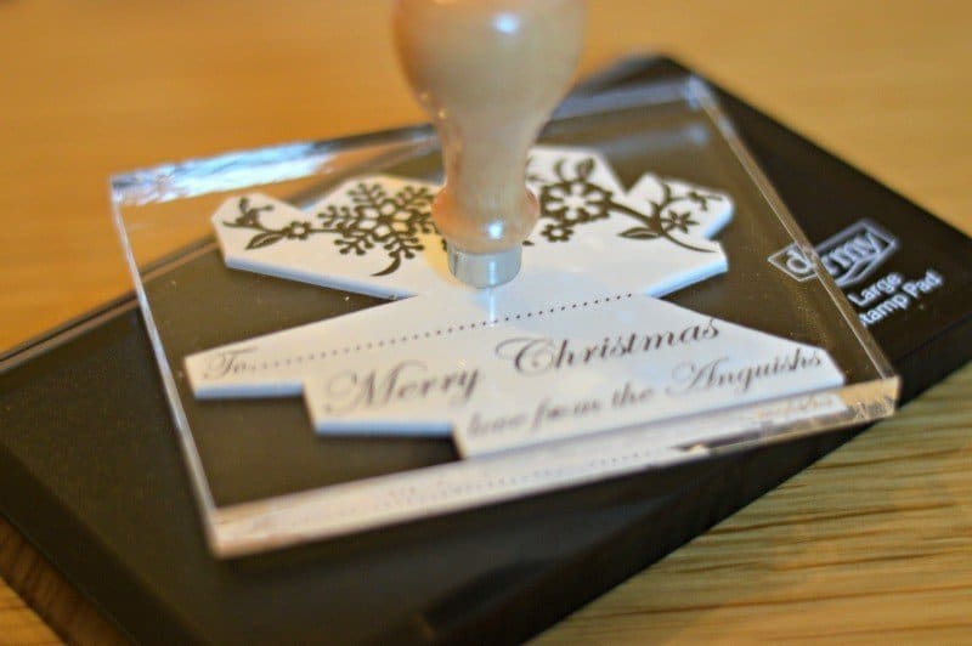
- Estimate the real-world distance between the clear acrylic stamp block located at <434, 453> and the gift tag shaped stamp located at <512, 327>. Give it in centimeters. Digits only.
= 2.4
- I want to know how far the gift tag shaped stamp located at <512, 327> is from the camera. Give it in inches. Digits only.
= 9.4
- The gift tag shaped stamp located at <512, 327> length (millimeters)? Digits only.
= 89
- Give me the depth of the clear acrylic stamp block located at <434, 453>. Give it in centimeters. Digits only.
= 22.5
